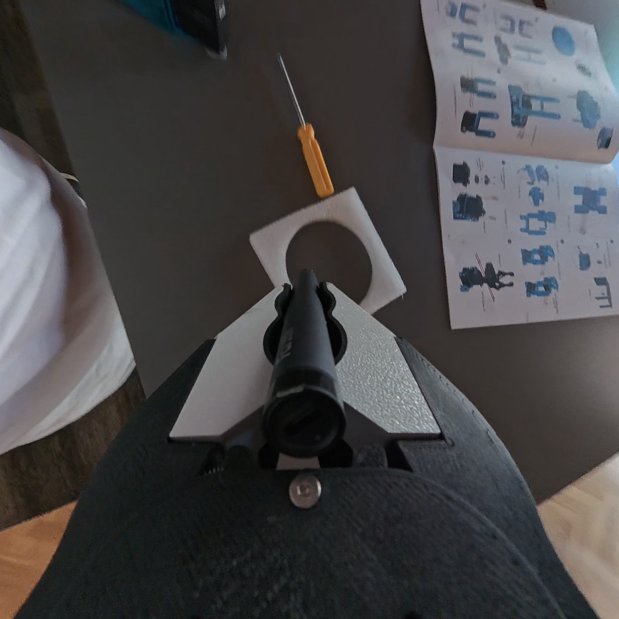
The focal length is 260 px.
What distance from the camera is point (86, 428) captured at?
1.066 metres

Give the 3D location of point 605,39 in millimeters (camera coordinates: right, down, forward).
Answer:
(429, -391, 376)

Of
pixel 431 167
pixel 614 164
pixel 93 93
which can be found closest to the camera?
pixel 93 93

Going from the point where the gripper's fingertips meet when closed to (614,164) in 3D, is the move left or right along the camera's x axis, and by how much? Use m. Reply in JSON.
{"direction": "right", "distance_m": 0.429}

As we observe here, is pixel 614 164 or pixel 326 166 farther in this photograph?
pixel 614 164

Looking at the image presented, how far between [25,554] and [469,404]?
173.7 centimetres

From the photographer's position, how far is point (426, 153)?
0.973ft

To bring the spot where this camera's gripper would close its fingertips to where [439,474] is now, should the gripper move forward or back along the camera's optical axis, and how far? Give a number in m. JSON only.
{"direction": "back", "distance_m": 0.097}

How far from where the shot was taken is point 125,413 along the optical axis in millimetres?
1106

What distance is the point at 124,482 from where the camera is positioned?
0.180 feet

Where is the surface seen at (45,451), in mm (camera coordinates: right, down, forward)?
(-1046, 564, 1030)

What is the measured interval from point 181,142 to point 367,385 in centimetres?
27.3

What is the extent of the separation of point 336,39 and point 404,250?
9.39 inches

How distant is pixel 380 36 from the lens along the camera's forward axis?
0.292 meters

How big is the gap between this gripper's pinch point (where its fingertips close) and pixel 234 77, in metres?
0.244

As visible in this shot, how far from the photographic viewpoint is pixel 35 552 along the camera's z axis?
1.009 meters

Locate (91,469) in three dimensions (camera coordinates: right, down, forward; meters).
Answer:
(-0.892, 0.653, 1.060)

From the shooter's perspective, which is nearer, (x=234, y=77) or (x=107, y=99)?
(x=107, y=99)

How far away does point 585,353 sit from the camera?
1.083 feet

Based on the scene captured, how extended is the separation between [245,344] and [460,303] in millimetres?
281

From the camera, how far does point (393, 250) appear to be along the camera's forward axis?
280 mm

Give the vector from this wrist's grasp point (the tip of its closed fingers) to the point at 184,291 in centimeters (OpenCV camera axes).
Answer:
(-11.0, -0.2, 7.7)

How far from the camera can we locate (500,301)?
30.6cm

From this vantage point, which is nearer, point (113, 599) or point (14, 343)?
point (113, 599)

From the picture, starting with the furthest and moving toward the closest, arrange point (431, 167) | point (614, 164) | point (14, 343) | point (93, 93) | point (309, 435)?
point (614, 164) → point (431, 167) → point (93, 93) → point (14, 343) → point (309, 435)

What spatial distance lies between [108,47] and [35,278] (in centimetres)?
21.0

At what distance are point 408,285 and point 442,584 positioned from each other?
266 millimetres
